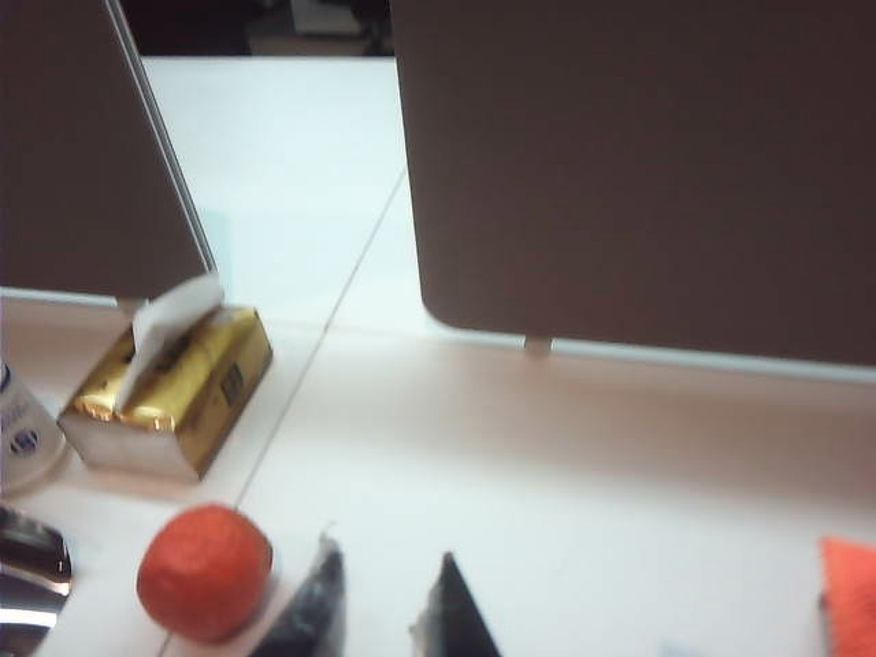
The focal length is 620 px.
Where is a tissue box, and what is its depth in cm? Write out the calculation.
Pixel: (169, 431)
Edge pixels: (118, 468), (210, 314)
Span in the image = sqrt((210 - 118)**2 + (468 - 314)**2) = 179 px
Real span ~ 13.5 cm
Distance from the camera = focal length * real span / span in the image = 620 * 13.5 / 179 = 46.8 cm
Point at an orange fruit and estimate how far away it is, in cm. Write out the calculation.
Pixel: (205, 568)
Edge pixels: (151, 544), (260, 599)
Span in the image = sqrt((260 - 151)**2 + (599 - 544)**2) = 122 px
Real span ~ 6.9 cm
Distance from the camera = focal length * real span / span in the image = 620 * 6.9 / 122 = 35.1 cm
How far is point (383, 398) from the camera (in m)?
0.519
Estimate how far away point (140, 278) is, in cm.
57.7
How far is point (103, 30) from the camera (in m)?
0.425
